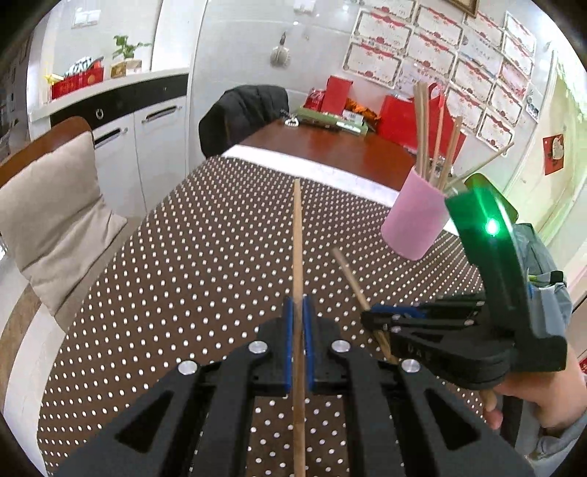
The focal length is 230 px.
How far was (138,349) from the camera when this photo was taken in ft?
0.441

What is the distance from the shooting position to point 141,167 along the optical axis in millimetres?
910

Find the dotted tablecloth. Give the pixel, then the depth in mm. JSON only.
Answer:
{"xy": [191, 264], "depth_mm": 205}

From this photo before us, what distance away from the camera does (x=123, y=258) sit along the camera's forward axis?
0.183 meters

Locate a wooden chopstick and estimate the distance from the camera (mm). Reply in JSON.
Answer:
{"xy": [297, 235], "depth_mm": 155}

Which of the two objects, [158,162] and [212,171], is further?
[158,162]

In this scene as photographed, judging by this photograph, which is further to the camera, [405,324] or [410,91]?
[410,91]

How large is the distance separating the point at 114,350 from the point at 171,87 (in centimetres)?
128.8

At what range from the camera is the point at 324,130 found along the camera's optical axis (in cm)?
68.4

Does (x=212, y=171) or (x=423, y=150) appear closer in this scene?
(x=423, y=150)

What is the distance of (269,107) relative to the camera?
702 millimetres

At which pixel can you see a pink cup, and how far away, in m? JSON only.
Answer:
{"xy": [416, 219], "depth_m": 0.259}

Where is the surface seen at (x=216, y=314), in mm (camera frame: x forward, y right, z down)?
(178, -67, 59)

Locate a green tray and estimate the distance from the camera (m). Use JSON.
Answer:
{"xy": [330, 119], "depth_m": 0.800}

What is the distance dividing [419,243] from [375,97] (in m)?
0.998

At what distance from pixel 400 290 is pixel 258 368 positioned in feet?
0.743

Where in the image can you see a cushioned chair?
(48, 205)

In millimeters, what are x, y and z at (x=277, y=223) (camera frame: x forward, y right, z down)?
(279, -23, -27)

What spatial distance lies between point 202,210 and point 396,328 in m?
0.249

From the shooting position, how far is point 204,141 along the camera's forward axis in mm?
581

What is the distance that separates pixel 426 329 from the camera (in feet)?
0.418

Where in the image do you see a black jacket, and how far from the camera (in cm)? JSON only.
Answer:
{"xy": [241, 113], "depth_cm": 58.3}

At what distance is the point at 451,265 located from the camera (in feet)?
1.008
